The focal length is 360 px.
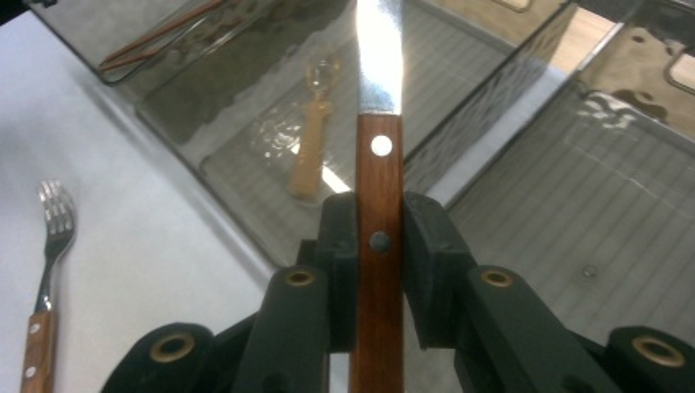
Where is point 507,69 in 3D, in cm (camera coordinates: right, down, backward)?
(9.2, -7.3, -20.4)

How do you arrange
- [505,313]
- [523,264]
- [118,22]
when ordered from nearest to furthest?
[505,313]
[523,264]
[118,22]

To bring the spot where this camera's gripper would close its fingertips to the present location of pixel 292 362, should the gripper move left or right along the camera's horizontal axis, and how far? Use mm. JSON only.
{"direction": "left", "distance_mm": 16}

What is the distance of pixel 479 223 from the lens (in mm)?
238

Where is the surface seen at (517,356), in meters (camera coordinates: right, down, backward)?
(0.023, 0.022, -0.048)

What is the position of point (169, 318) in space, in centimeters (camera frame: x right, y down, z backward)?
(-11.9, 8.2, -23.8)

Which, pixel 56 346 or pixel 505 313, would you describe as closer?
pixel 505 313

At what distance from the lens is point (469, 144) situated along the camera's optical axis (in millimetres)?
255

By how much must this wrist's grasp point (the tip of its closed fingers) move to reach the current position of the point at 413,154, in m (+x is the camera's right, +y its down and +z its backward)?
(0.025, -0.028, -0.067)

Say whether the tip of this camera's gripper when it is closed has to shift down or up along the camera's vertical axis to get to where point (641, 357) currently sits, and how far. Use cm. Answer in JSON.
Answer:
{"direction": "down", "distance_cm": 1.7}

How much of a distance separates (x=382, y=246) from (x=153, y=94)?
20.4 cm

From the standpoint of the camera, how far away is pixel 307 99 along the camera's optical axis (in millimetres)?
300

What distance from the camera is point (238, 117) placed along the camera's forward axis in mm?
291

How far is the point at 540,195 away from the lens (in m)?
0.240

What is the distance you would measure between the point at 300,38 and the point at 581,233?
0.265 metres

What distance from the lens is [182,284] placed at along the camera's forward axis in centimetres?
24.7

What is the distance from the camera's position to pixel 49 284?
0.258 meters

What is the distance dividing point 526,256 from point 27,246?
0.367 meters

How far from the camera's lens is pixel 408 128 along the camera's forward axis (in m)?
0.276

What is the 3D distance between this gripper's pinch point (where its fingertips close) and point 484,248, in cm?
14.5

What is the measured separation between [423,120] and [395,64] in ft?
0.624

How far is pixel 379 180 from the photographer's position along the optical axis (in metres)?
0.089

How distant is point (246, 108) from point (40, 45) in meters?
0.278

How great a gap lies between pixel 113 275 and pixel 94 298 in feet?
0.063

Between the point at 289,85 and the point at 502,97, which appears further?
the point at 289,85

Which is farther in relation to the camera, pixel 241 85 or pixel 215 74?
pixel 241 85

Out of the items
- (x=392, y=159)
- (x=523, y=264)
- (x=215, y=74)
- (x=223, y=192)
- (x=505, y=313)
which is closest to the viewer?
(x=505, y=313)
